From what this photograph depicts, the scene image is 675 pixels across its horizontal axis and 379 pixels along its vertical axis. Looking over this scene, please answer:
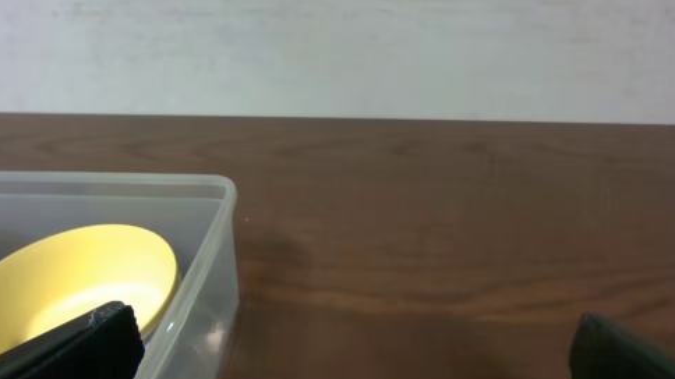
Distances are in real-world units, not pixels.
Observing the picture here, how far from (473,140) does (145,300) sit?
41.3cm

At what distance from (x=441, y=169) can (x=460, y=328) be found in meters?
0.222

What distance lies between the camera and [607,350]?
8.0cm

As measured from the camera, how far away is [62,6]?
1.873 feet

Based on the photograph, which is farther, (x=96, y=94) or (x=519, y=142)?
(x=96, y=94)

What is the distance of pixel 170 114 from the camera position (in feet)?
2.088

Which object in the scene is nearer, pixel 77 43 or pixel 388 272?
pixel 388 272

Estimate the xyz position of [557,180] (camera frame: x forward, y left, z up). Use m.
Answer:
(0.468, -0.231, 0.009)

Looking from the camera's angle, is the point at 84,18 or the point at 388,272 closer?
the point at 388,272

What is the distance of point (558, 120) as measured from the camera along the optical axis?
22.67 inches

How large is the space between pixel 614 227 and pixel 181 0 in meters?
0.532

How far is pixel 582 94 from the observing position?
55.4cm

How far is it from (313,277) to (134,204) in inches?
5.52

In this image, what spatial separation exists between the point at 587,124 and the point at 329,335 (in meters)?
0.464

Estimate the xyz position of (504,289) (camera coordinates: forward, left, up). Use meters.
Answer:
(0.338, -0.125, -0.075)

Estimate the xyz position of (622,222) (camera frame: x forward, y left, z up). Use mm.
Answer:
(403, -260, -30)

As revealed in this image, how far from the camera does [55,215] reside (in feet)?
1.021

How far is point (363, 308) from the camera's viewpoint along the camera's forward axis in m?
0.327

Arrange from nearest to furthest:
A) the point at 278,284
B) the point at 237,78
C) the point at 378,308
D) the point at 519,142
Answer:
the point at 378,308
the point at 278,284
the point at 519,142
the point at 237,78

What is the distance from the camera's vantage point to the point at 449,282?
34.7cm

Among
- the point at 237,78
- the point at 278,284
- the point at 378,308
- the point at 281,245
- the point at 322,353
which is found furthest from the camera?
the point at 237,78

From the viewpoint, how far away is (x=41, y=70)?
62.2 cm

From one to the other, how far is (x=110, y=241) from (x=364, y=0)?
15.12 inches
